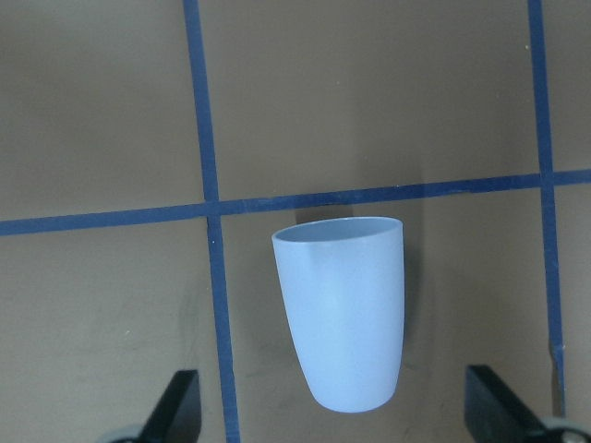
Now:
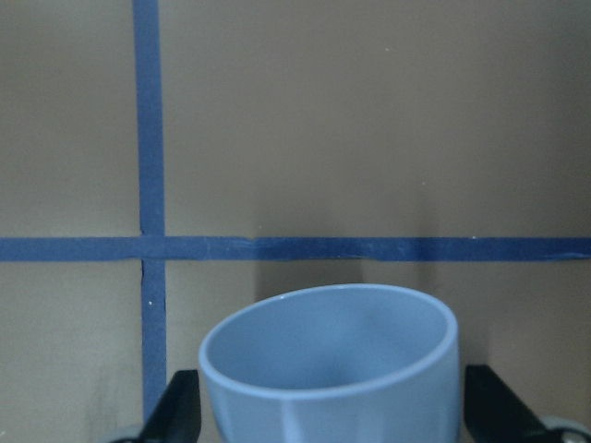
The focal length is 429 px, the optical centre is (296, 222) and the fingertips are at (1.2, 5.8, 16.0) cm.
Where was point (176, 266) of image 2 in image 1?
[227, 218]
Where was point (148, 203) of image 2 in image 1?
[207, 182]
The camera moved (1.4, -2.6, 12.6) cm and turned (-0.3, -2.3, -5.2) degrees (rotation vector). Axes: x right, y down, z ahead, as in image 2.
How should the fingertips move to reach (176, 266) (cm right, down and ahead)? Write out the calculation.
Same point in image 1: (227, 218)
Lens distortion: small
With the camera's turn undone = (227, 218) rotated by (0.3, 2.3, 5.2) degrees = (245, 210)
Parallax in x = 245 - 176 = 69 px
Pixels from centre = 245 - 296 = -51 px
Depth = (focal length × move right - pixels from centre × move ahead) / parallax = (429 × 1.4 - (-51) × 12.6) / 69 = (600.6 - (-642.6)) / 69 = 1243.2 / 69 = 18.0 cm
Right of the camera = (x - centre x) × depth / focal length = (176 - 296) × 18.0 / 429 = -5.0 cm
Down from the camera = (y - centre y) × depth / focal length = (266 - 222) × 18.0 / 429 = 1.8 cm
Offset = (right, down, depth) - fingertips = (-5.0, 1.8, 18.0) - (1.2, 5.8, 16.0) = (-6.2, -4.0, 2.0) cm
If I closed now, would that point be between the fingertips? no
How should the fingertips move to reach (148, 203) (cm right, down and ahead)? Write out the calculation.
Same point in image 1: (207, 182)
Lens distortion: small
With the camera's turn undone = (207, 182) rotated by (0.3, 2.3, 5.2) degrees = (229, 173)
Parallax in x = 229 - 148 = 81 px
Pixels from centre = 229 - 296 = -67 px
Depth = (focal length × move right - pixels from centre × move ahead) / parallax = (429 × 1.4 - (-67) × 12.6) / 81 = (600.6 - (-844.2)) / 81 = 1444.8 / 81 = 17.8 cm
Right of the camera = (x - centre x) × depth / focal length = (148 - 296) × 17.8 / 429 = -6.1 cm
Down from the camera = (y - centre y) × depth / focal length = (203 - 222) × 17.8 / 429 = -0.8 cm
Offset = (right, down, depth) - fingertips = (-6.1, -0.8, 17.8) - (1.2, 5.8, 16.0) = (-7.3, -6.6, 1.8) cm
If I closed now, would that point be between the fingertips? no
